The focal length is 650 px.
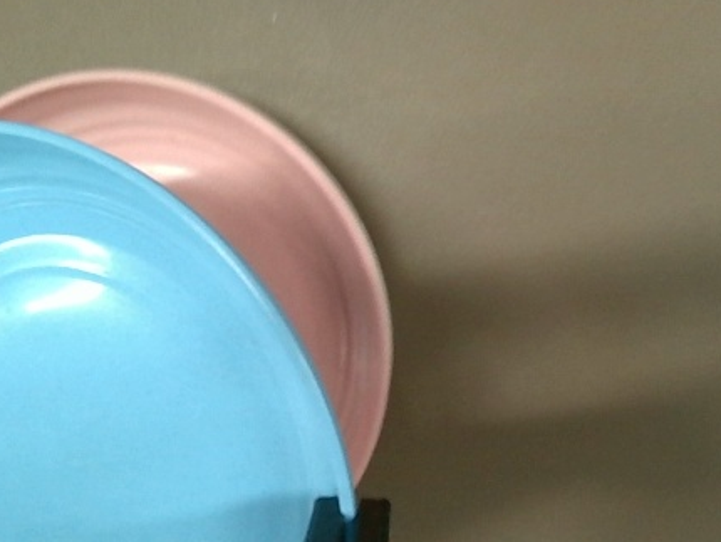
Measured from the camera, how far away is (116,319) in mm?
161

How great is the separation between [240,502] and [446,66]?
0.567 ft

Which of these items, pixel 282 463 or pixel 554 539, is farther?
pixel 554 539

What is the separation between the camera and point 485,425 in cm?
26.1

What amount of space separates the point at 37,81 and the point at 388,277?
0.495 feet

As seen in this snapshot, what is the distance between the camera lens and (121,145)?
10.35 inches

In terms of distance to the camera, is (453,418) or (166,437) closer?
(166,437)

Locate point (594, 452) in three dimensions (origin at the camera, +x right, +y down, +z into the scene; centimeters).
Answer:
(9.5, 7.4, 25.5)

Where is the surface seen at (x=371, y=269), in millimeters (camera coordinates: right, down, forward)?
(4, 0, 239)

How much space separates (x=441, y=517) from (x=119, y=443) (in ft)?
0.50

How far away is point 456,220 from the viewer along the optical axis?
0.25 meters

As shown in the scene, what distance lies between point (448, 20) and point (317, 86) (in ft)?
0.18

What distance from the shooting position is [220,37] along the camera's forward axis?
261mm

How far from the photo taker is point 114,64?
26.9 cm

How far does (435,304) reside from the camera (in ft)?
0.85

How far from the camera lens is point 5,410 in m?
0.17
